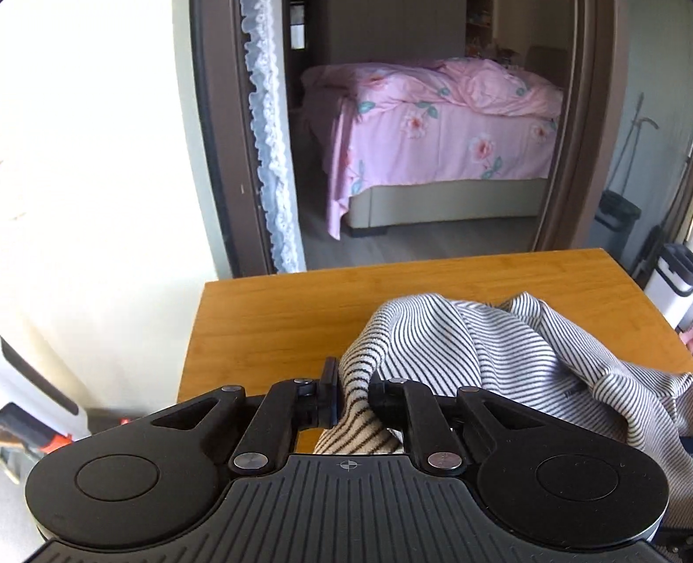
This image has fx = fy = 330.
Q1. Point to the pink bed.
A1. column 442, row 127

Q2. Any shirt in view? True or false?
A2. True

